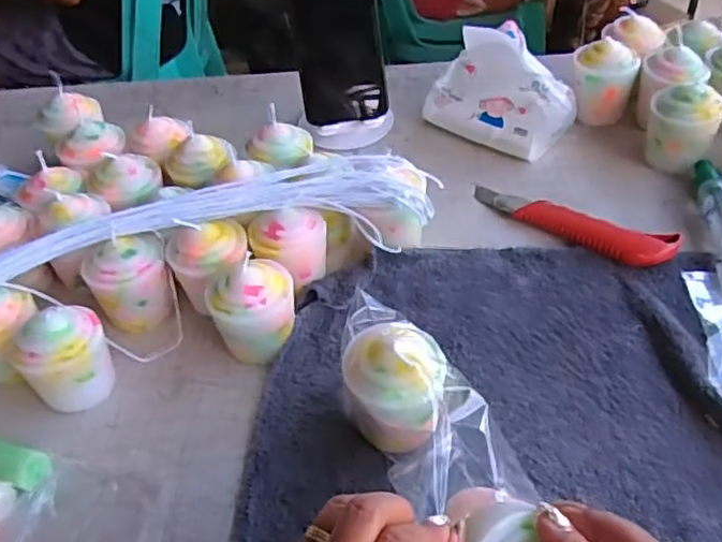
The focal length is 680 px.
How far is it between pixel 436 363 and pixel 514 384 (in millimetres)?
84

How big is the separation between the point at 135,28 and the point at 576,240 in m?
1.05

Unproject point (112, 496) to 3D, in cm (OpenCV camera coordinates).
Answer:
(-14.9, 13.5, 40.8)

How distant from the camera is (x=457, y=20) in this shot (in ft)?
4.65

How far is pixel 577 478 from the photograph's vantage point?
394mm

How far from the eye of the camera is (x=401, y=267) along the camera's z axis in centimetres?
53.0

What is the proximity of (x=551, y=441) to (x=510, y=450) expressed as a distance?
2.6 centimetres

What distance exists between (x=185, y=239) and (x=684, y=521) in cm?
36.2

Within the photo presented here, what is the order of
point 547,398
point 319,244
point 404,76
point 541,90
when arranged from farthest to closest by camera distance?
point 404,76
point 541,90
point 319,244
point 547,398

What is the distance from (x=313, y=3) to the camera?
57.9cm

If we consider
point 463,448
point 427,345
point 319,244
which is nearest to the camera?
point 463,448

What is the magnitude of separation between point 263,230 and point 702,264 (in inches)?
12.93

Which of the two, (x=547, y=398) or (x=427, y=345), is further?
(x=547, y=398)

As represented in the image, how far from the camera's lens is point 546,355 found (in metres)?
0.46

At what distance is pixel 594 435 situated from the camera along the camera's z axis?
41.1 cm

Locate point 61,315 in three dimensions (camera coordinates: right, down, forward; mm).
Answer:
(-191, 28, 434)

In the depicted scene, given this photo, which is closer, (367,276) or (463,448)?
(463,448)

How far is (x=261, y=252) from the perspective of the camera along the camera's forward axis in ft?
1.61

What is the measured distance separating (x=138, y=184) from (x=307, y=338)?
19.8cm

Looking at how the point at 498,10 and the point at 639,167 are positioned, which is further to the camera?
the point at 498,10

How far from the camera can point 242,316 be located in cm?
44.4

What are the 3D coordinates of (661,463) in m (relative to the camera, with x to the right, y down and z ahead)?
(0.174, 0.111, 0.393)

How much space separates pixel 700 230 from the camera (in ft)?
1.77
